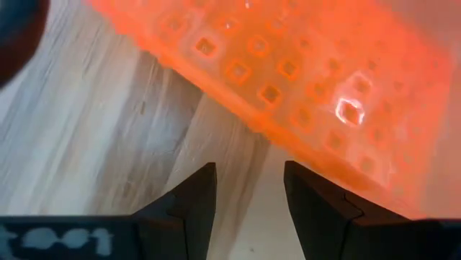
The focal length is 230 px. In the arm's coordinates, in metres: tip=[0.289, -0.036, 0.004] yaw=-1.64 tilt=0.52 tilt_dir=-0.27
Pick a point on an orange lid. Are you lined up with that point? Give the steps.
Orange lid: pixel (361, 180)
Spot straight below the gripper: (248, 172)
Gap right in the picture ≈ 0.058 m
Gap up in the picture ≈ -0.004 m
Picture right, in the arm's axes = (cos(yaw), sin(yaw)) = (cos(-1.64), sin(-1.64)) = (-0.069, -0.998)
Picture up, in the arm's axes = (-sin(yaw), cos(yaw)) = (0.998, -0.069)
Move = gap right × picture right + gap up × picture up = 0.058 × (-0.069, -0.998) + (-0.004) × (0.998, -0.069) = (-0.008, -0.058) m
New position = tip + move = (0.289, -0.036) + (-0.008, -0.058) = (0.281, -0.094) m
Length of the move = √((-0.008)² + (-0.058)²) = 0.059 m
Lined up (within 0.02 m)? 0.059 ≥ 0.02, so no
